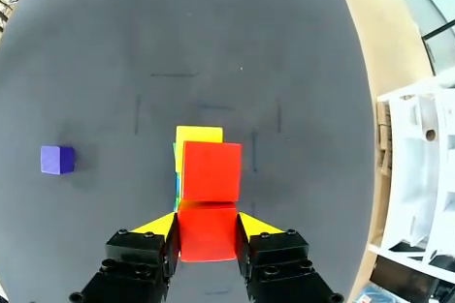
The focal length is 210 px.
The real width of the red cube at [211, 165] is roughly 2.9 centimetres.
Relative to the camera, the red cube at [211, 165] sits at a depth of 10.2 centimetres.
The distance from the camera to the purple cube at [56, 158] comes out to 16.8 centimetres.
